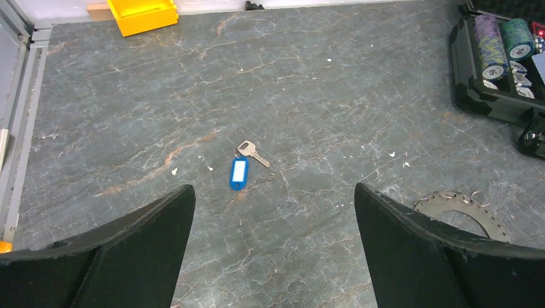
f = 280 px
the spot at pixel (378,31) camera depth (m) = 0.545
camera-to-spot at pixel (457,71) distance (m) = 0.480
the spot at pixel (457,71) → the spot at pixel (171,162) length (m) = 0.494
farther one between the spot at pixel (304,119) and the spot at pixel (313,252) = spot at pixel (304,119)
